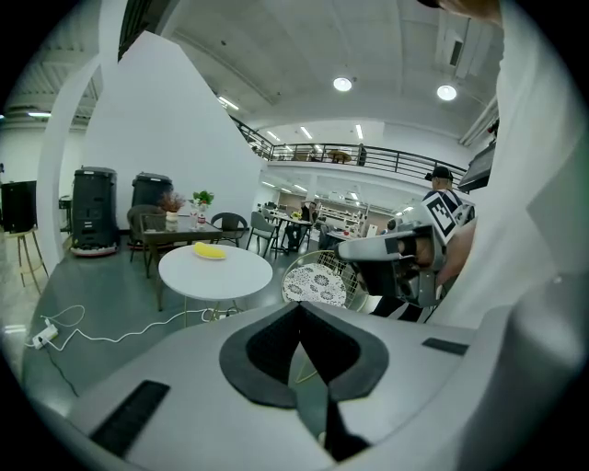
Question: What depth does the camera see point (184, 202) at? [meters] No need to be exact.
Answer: 1.08 meters

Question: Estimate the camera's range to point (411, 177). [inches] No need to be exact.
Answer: 122 inches

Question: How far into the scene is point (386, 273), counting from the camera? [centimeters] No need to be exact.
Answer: 19 centimeters

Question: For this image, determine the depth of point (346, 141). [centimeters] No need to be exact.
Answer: 438 centimeters

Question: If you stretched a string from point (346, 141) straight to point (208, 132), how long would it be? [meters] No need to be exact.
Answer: 4.46 meters

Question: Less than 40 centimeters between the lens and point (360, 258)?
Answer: yes

